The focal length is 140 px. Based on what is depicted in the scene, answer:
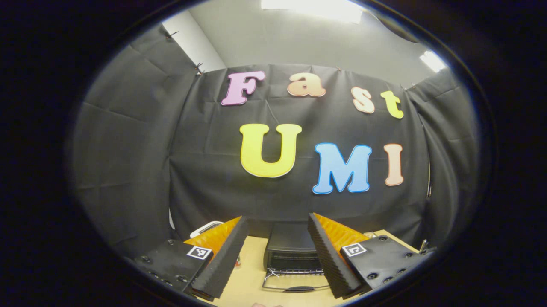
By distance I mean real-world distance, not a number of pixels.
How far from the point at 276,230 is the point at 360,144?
68.8cm

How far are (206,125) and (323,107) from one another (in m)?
0.755

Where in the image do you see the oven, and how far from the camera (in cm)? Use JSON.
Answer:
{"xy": [292, 251], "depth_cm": 35.0}

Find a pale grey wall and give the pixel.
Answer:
(307, 38)

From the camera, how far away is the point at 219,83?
0.850 metres

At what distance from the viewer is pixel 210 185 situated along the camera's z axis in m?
0.743

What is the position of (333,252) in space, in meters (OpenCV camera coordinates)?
(0.041, 0.075, 0.065)

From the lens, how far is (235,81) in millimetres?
849

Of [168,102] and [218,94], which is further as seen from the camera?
[218,94]

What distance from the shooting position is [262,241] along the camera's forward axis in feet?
2.131

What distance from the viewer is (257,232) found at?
71.6cm

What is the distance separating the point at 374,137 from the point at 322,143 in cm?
36.9

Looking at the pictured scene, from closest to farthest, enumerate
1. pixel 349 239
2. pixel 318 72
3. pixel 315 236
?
1. pixel 349 239
2. pixel 315 236
3. pixel 318 72

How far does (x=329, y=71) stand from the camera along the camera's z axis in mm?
771

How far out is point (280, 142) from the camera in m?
0.755

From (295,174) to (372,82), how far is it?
101.0 centimetres

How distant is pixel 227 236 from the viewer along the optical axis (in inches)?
3.87

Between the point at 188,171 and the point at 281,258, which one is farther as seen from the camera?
the point at 188,171

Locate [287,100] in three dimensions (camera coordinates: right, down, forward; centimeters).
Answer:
(8.4, -39.9, 78.7)
